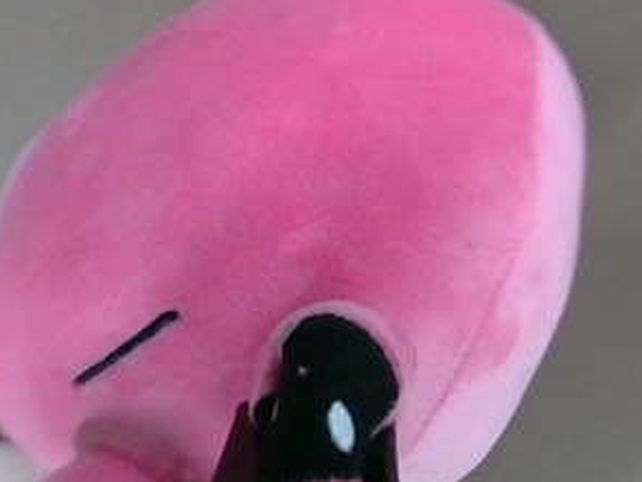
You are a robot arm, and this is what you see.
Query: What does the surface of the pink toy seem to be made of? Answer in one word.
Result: Fabric
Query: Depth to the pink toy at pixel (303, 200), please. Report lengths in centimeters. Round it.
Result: Approx. 17 centimeters
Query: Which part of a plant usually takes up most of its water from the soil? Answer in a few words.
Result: The roots
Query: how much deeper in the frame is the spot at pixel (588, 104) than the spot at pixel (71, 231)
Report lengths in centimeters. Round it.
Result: Approx. 17 centimeters
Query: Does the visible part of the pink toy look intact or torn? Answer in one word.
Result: Intact
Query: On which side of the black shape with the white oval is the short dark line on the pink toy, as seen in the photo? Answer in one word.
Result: Left
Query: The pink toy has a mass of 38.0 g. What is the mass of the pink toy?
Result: 38.0 g
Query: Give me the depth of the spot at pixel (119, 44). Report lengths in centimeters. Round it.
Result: Approx. 36 centimeters
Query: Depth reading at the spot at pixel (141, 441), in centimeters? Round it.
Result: Approx. 18 centimeters
